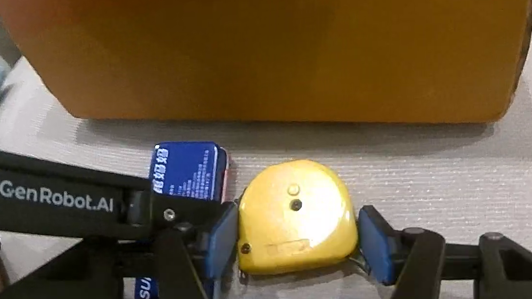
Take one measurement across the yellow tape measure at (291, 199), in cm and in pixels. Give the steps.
True size ≈ 4.6 cm
Endpoints: (287, 161), (301, 271)
Size in the image = √((301 − 287)² + (271 − 161)²) = 111 px
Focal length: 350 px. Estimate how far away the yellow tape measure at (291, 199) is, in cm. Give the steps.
Distance = focal length × true size ÷ size in the image = 350 × 4.6 ÷ 111 = 14.5 cm
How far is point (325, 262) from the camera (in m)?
0.128
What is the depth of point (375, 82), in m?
0.155
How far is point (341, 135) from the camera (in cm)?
18.4
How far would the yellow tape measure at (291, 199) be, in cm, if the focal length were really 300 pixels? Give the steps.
Distance = focal length × true size ÷ size in the image = 300 × 4.6 ÷ 111 = 12.4 cm
